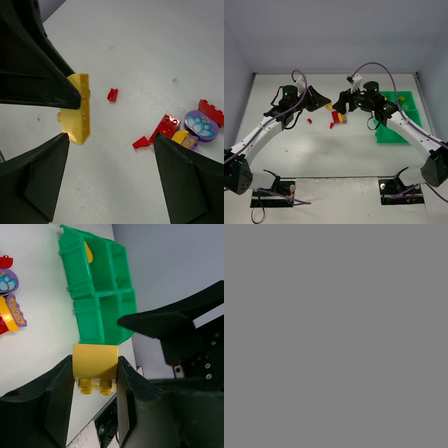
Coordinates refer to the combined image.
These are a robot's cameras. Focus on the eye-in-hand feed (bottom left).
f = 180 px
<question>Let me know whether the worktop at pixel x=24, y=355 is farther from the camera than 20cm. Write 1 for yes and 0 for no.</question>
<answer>1</answer>
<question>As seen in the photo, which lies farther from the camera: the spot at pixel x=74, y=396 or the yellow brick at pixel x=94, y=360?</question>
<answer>spot at pixel x=74, y=396</answer>
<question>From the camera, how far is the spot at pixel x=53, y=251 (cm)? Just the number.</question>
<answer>42.9</answer>
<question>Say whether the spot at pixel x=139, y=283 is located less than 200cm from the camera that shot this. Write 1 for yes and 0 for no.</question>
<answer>1</answer>
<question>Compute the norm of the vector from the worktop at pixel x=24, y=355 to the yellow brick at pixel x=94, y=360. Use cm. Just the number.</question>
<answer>27.6</answer>
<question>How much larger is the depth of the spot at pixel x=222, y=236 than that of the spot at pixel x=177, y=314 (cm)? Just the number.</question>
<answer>39.6</answer>
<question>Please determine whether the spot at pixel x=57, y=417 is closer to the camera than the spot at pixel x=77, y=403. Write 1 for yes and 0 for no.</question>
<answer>1</answer>
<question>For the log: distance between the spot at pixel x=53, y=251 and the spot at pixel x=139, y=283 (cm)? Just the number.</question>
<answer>41.2</answer>
